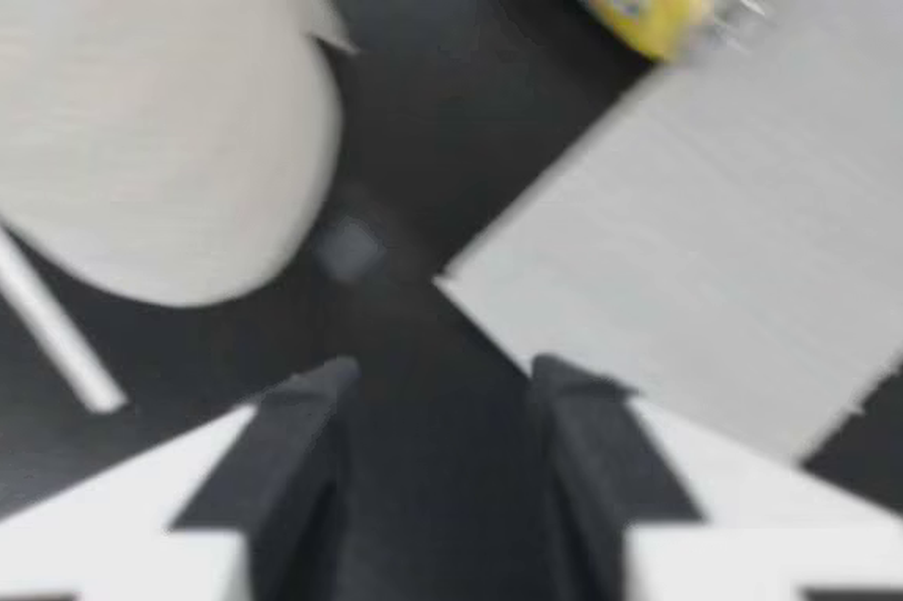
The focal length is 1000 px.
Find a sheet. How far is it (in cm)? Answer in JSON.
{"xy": [737, 268], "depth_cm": 35.9}
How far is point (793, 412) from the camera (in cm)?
34.3
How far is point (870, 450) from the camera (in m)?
0.34
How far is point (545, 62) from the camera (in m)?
0.40
